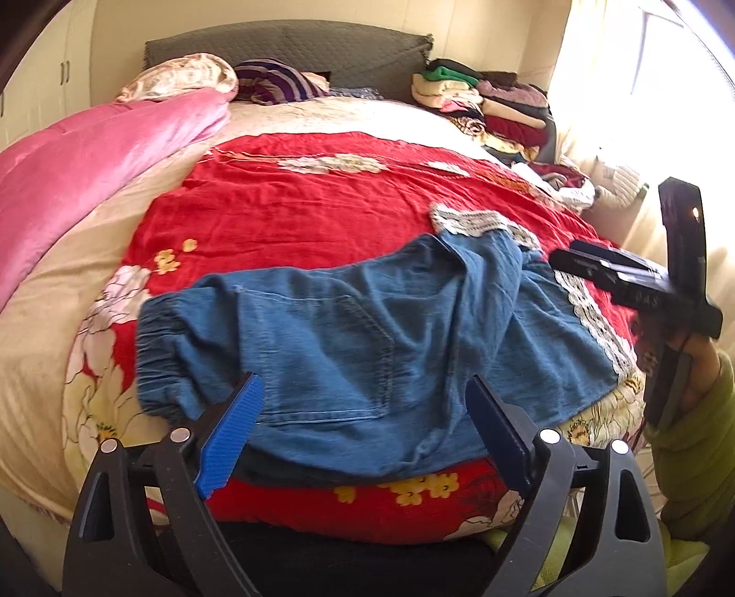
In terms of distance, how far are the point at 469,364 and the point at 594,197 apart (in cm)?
172.6

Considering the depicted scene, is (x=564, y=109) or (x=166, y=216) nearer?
(x=166, y=216)

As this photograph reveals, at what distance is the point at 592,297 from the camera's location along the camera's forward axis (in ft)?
1.09

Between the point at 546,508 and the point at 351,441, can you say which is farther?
the point at 351,441

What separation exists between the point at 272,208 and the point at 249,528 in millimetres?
345

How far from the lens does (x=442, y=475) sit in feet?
0.58

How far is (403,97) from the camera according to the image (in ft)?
5.47

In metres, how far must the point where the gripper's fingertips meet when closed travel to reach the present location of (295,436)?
0.06

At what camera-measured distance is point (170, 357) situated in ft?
0.46

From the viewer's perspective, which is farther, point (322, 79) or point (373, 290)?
point (322, 79)

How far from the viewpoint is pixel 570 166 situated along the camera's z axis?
1317 mm

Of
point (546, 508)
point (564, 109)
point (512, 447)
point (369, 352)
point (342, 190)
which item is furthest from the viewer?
point (564, 109)

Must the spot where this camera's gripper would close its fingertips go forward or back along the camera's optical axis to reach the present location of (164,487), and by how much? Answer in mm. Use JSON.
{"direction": "back", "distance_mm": 86}

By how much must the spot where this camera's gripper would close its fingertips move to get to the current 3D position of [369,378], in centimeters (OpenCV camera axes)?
(0.3, 2.0, 7.1)

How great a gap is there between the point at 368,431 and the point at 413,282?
0.15 meters

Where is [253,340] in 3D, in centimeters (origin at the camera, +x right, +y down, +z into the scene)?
(-7.1, 2.4, 16.7)

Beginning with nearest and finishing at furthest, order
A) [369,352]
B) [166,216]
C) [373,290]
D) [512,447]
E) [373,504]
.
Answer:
[512,447] → [373,504] → [369,352] → [373,290] → [166,216]

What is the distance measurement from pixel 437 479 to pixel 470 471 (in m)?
0.03

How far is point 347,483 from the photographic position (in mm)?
158

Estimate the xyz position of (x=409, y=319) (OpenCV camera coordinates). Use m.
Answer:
(0.036, 0.013, 0.230)

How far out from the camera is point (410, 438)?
0.18 m

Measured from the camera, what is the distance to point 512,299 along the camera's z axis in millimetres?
266

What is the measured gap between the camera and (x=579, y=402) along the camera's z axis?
0.705 feet

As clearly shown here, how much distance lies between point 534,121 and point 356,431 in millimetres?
2104

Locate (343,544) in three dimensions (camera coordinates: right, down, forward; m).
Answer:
(-0.016, 0.176, 0.149)

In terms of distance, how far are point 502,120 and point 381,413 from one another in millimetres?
1959

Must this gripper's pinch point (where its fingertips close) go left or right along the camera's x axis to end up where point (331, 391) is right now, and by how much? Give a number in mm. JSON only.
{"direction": "left", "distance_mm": 22}
